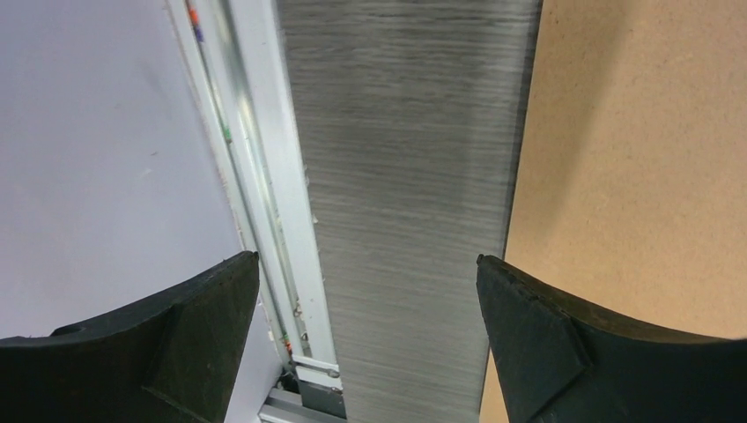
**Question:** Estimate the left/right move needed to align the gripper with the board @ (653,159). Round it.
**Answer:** 10cm right.

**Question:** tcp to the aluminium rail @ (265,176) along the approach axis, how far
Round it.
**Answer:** 7cm.

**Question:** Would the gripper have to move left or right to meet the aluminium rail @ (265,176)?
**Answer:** Left.

